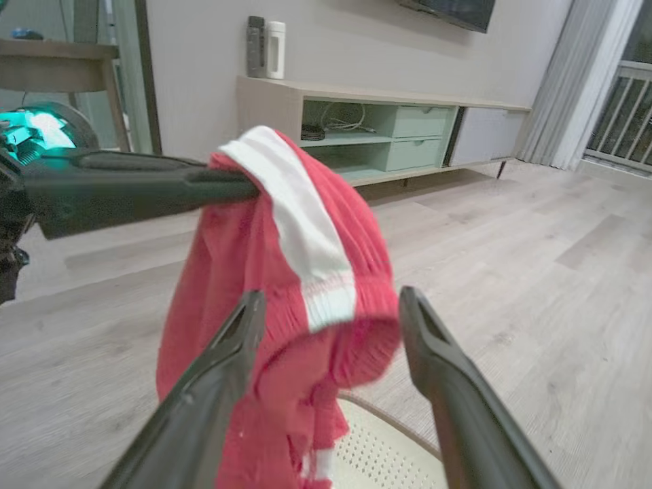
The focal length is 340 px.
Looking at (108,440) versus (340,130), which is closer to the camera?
(108,440)

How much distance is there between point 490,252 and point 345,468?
1.172m

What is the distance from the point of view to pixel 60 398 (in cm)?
65.9

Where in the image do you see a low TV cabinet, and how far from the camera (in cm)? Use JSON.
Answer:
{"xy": [384, 136], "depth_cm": 158.8}

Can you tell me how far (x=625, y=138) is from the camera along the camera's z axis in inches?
129.78

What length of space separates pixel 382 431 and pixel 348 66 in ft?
5.253

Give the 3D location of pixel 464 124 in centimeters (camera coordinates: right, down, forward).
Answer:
(78.0, -67.0, 189.1)

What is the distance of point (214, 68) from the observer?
4.108ft

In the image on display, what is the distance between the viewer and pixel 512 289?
1212 millimetres

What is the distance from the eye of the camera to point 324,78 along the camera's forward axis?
1576 mm

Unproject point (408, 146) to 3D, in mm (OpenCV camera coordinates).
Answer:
(411, -485, 1683)

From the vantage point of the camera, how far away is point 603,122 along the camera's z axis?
3.391 meters

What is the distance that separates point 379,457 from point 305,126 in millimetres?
1209

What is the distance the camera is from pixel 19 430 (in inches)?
23.37

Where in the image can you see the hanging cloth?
(275, 272)

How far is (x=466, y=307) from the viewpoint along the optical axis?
1072 millimetres

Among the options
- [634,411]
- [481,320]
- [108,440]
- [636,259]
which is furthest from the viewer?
[636,259]

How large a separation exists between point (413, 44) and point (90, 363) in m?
2.028
